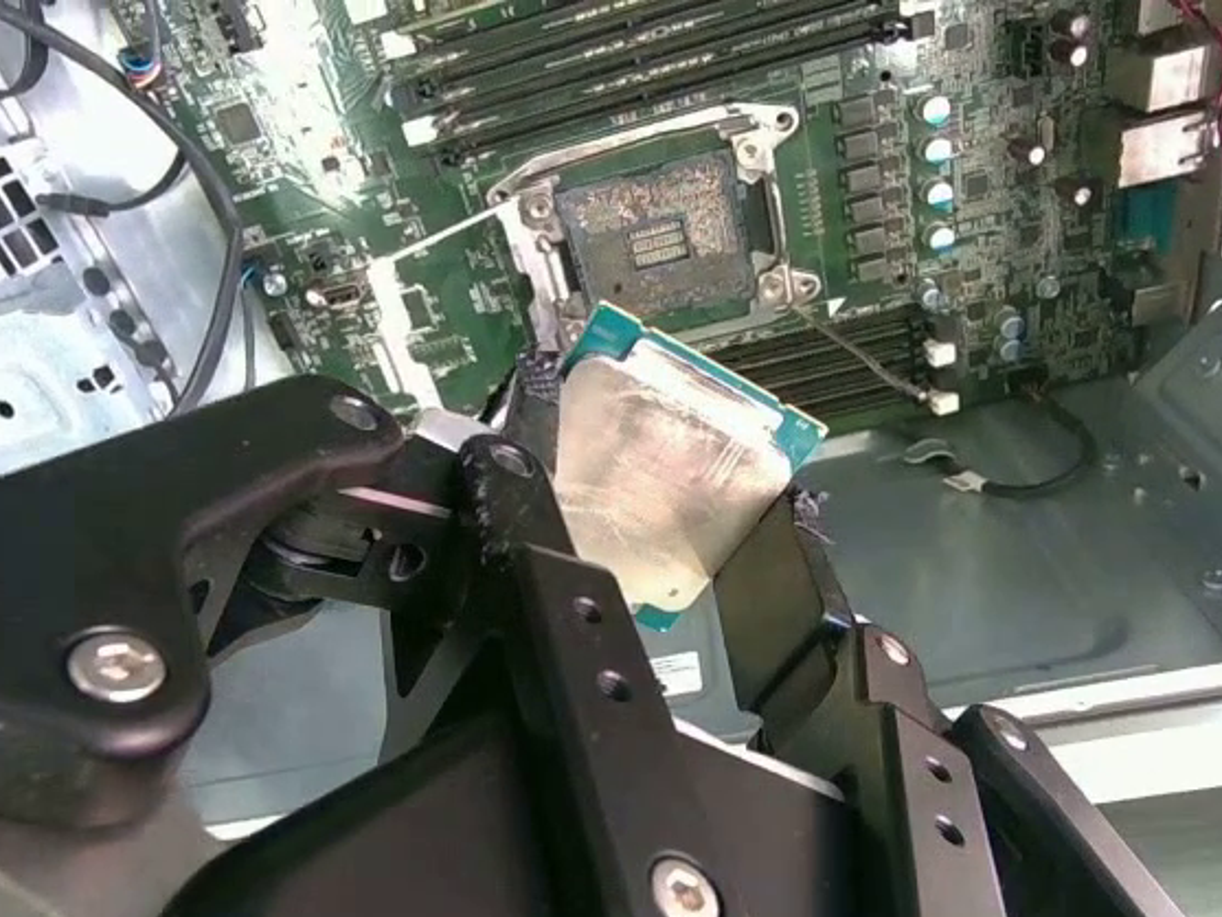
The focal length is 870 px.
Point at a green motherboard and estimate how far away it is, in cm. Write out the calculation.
Location: (461, 174)
Endpoints: (244, 213), (1170, 213)
Size in the image = 1170 - 244 = 926 px
Real size ≈ 30.3 cm
Depth = focal length * real size / size in the image = 870 * 30.3 / 926 = 28.5 cm
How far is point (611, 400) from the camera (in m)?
0.140
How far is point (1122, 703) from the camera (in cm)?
21.0
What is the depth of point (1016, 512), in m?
0.283
